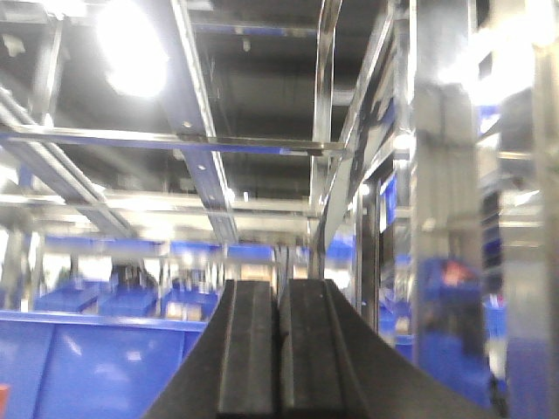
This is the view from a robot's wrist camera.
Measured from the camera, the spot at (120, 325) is 0.619 m away.
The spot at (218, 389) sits 0.074 m from the camera.
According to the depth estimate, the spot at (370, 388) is 0.072 m from the camera.
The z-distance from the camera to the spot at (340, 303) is 0.100 m.
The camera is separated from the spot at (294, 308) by 0.095 m.
